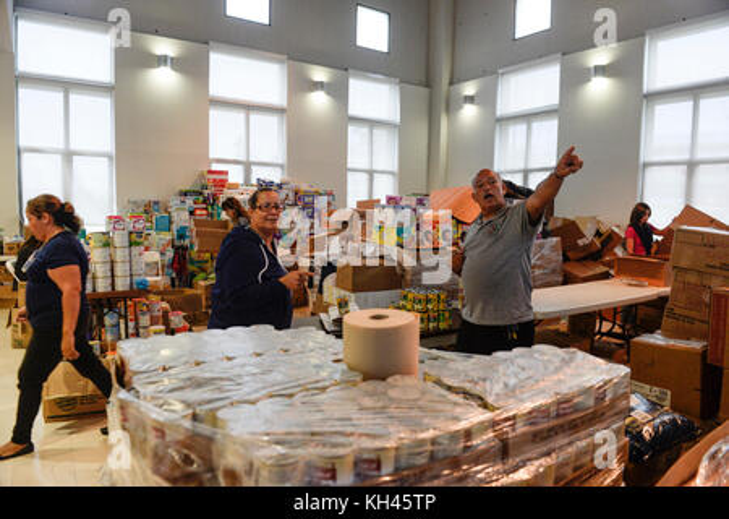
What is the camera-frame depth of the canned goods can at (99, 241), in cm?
365.7
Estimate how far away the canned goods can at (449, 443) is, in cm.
91.0
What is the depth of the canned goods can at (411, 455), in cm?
87.2
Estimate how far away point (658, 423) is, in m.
2.00
